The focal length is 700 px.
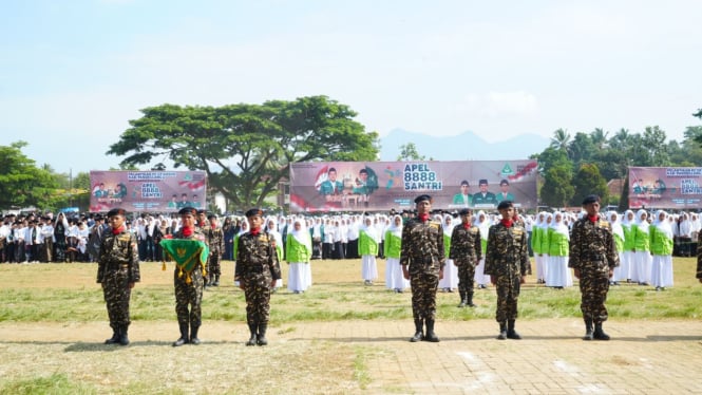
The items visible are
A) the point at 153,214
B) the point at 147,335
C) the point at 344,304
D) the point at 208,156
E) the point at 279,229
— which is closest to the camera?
the point at 147,335

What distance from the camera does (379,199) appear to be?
30750 millimetres

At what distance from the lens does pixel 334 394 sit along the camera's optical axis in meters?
6.89

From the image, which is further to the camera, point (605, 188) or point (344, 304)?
point (605, 188)

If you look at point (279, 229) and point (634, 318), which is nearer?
point (634, 318)

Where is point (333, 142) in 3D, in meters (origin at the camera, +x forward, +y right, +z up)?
(50.75, -1.30, 4.03)

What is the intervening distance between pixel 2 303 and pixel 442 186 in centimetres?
1945

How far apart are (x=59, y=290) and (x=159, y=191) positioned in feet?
53.0

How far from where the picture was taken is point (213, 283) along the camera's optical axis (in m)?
18.5

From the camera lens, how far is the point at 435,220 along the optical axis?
10312 mm

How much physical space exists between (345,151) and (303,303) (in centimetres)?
3660

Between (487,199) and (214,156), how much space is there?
82.9ft

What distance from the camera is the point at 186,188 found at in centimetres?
3303

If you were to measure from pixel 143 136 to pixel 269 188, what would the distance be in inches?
378

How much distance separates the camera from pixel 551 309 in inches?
500

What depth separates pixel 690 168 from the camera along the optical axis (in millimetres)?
30594

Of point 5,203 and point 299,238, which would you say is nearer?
point 299,238

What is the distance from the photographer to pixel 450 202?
30312 mm

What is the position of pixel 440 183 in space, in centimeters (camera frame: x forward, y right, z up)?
(3038, 390, 62)

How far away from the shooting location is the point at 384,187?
101 ft

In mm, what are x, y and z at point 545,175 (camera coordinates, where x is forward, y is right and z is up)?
(67812, 18853, 2100)

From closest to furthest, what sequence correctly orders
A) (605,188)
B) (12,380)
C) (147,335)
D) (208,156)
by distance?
(12,380)
(147,335)
(208,156)
(605,188)

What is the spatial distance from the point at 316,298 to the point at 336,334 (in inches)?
186
